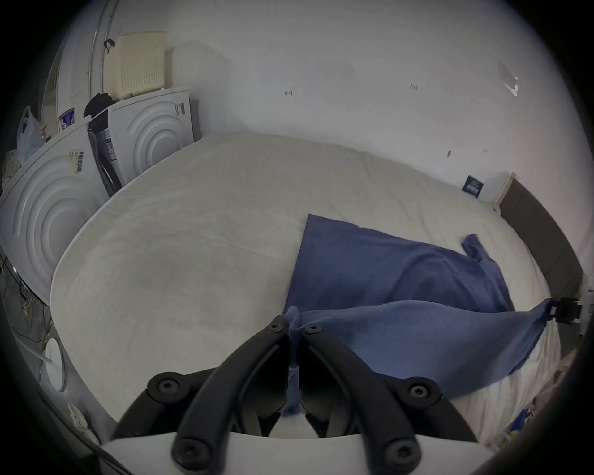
the surface at (164,269) vs the surface at (230,225) farther = surface at (230,225)
the surface at (371,246) vs the surface at (179,173) farther = surface at (179,173)
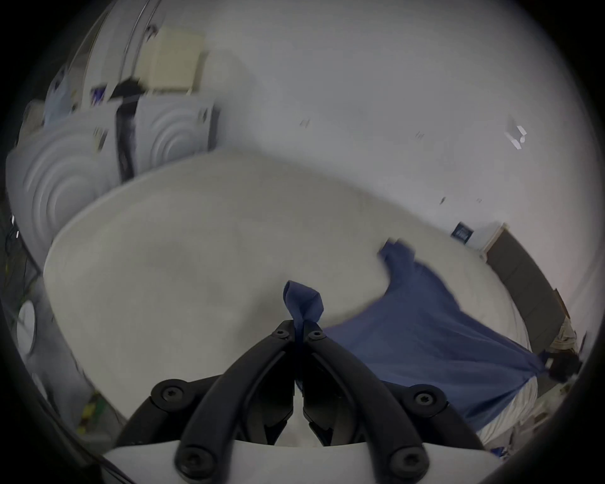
the surface at (269,180) vs the surface at (393,295) farther = surface at (269,180)
the surface at (279,134) vs the surface at (362,222) farther = surface at (279,134)
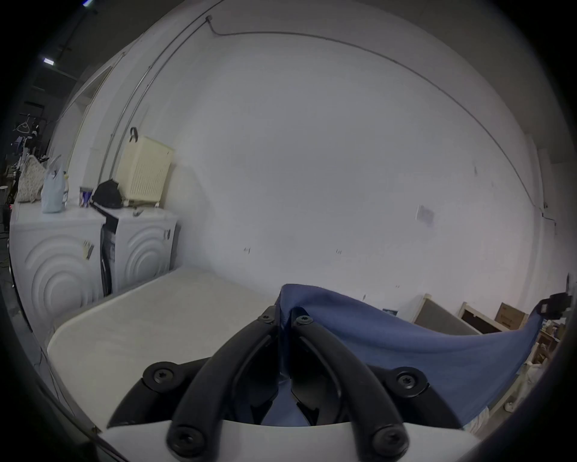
the surface at (299,92) vs the surface at (172,274) farther = surface at (299,92)
the surface at (157,298) vs the surface at (361,216) farther = surface at (361,216)
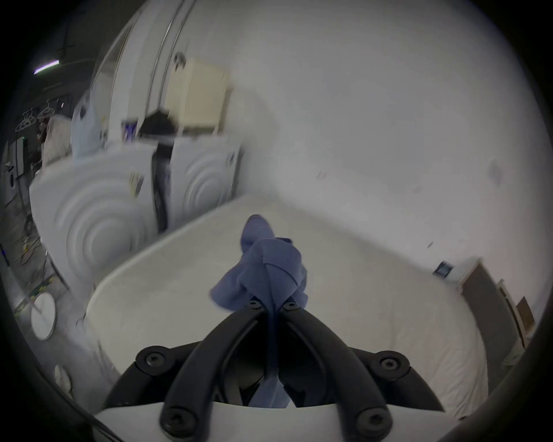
the surface at (135,223) vs the surface at (236,135) farther = surface at (236,135)
